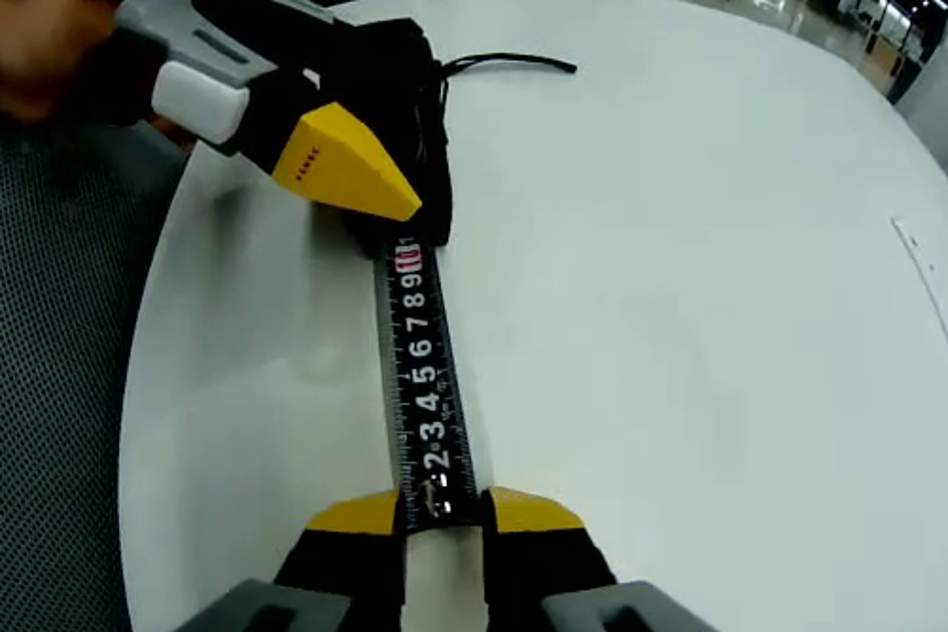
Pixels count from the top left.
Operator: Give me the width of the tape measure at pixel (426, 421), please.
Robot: 2.5 centimetres
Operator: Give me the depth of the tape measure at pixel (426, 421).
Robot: 12.4 centimetres
